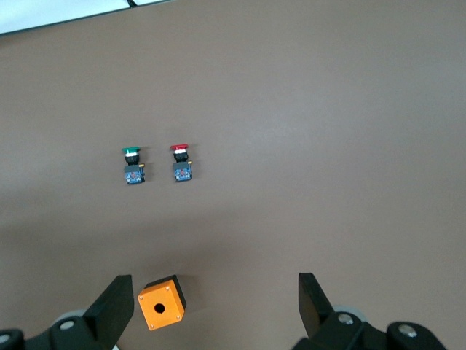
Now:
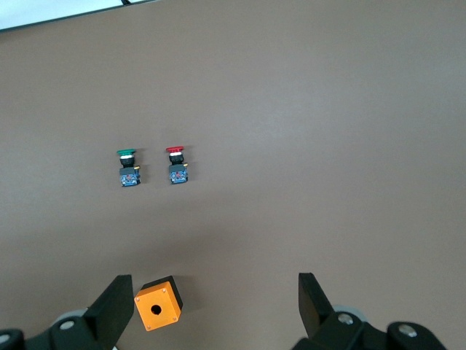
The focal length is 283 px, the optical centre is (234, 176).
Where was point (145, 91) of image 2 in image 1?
[150, 90]
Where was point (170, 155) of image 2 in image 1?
[175, 153]
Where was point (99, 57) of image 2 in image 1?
[105, 58]
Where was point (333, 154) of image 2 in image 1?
[337, 151]
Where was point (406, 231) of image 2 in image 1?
[412, 229]
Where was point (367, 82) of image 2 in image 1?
[370, 81]
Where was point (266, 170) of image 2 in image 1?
[270, 168]
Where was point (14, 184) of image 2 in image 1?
[20, 182]
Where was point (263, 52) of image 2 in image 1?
[267, 52]
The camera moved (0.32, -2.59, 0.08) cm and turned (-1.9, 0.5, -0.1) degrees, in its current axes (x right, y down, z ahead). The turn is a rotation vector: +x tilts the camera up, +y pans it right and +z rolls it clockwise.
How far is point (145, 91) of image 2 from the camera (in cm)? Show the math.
In image 1: (150, 90)
Lens distortion: small
Corrected for the turn = (150, 90) rotated by (1.9, -0.5, 0.1) degrees = (147, 79)
Shift in y = 79 - 91 = -12 px
Pixels from centre = 79 - 176 = -97 px
Depth = (focal length * move down - pixels from centre * move ahead) / shift = (283 * (-2.59) - (-97) * 0.08) / (-12) = (-732.97 - (-7.76)) / (-12) = -725.21 / (-12) = 60.4 cm
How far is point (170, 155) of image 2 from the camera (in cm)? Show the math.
In image 1: (175, 153)
Lens distortion: small
Corrected for the turn = (175, 153) rotated by (1.9, -0.5, 0.1) degrees = (172, 143)
Shift in y = 143 - 155 = -12 px
Pixels from centre = 143 - 176 = -33 px
Depth = (focal length * move down - pixels from centre * move ahead) / shift = (283 * (-2.59) - (-33) * 0.08) / (-12) = (-732.97 - (-2.64)) / (-12) = -730.33 / (-12) = 60.9 cm
